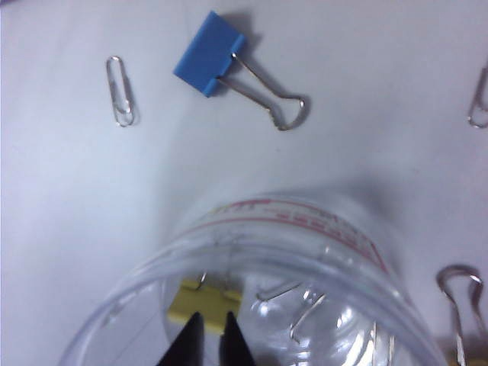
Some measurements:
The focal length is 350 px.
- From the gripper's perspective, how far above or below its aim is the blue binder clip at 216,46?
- A correction of 58 mm up.
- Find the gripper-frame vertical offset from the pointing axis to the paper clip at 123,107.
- Just 34 mm up.
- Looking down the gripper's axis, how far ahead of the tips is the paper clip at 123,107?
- 73 mm in the pointing direction.
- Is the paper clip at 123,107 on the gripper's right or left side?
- Looks like left.
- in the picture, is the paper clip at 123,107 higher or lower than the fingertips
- In the picture, the paper clip at 123,107 appears higher than the fingertips.
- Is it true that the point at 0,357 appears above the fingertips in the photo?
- No.
